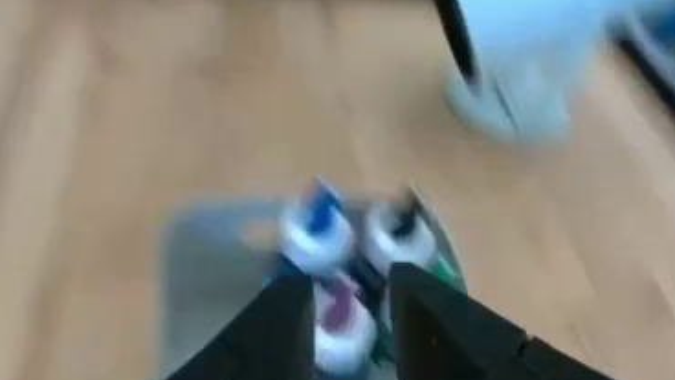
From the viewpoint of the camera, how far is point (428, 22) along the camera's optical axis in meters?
0.586

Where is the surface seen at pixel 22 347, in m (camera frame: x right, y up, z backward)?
(-0.160, -0.080, -0.292)

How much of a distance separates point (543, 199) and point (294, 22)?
0.268m

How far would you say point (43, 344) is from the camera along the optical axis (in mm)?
295

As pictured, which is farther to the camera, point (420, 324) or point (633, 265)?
point (633, 265)

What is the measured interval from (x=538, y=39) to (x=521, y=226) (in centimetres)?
12.7

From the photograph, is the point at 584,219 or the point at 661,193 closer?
the point at 584,219

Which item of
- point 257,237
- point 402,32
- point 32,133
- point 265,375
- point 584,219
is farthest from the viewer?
point 402,32

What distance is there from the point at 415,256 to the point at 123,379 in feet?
0.525

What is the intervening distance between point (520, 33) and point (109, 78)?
0.300m

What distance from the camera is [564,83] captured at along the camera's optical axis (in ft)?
1.433

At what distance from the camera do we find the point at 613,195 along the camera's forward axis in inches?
18.11

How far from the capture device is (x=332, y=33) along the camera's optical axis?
54.1 cm

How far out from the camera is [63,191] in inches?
14.30

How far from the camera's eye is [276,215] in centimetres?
28.4

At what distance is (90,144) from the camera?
0.394 metres

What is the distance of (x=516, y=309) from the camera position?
370 millimetres

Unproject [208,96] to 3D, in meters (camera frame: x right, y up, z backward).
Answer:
(-0.100, 0.072, -0.452)

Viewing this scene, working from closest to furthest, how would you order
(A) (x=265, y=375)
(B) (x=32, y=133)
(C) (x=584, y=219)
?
(A) (x=265, y=375), (B) (x=32, y=133), (C) (x=584, y=219)

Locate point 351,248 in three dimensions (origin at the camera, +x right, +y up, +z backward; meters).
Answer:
(0.005, -0.025, -0.260)

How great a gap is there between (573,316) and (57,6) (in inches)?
18.44

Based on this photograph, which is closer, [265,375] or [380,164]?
[265,375]

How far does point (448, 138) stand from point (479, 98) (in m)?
0.051
